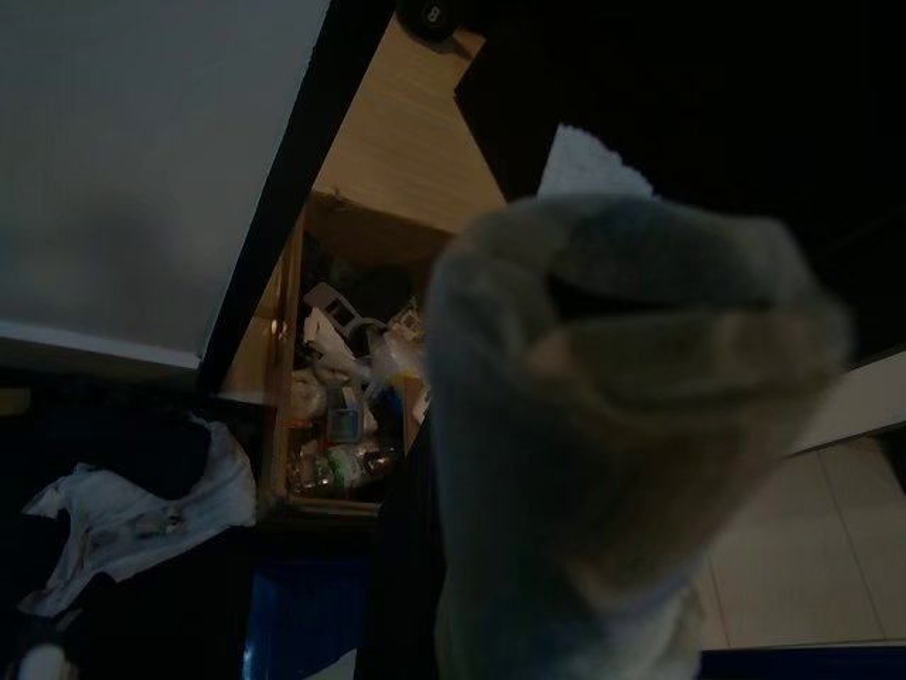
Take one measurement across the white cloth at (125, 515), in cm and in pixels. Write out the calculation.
Real span ≈ 12.0 cm
Endpoints: (105, 470), (149, 567)
Apparent span = √((149 - 105)² + (567 - 470)²) = 107 px
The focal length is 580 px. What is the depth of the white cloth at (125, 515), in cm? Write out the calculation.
Depth = focal length · real span / apparent span = 580 · 12.0 / 107 = 65.0 cm
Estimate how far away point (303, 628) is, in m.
0.699
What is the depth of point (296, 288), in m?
0.714
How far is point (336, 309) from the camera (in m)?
0.809
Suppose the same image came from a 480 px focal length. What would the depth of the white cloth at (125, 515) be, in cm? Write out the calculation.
Depth = focal length · real span / apparent span = 480 · 12.0 / 107 = 53.8 cm
